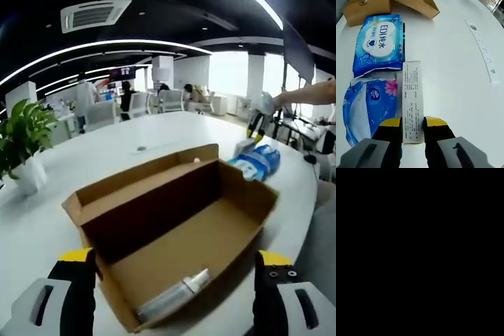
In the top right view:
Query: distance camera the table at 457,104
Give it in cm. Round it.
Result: 19 centimeters
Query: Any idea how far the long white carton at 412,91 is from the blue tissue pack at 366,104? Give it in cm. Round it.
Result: 7 centimeters
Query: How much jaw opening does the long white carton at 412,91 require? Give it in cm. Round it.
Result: 3 centimeters
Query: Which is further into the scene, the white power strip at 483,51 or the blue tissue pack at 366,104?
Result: the white power strip
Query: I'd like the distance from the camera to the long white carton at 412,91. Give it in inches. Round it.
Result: 5 inches
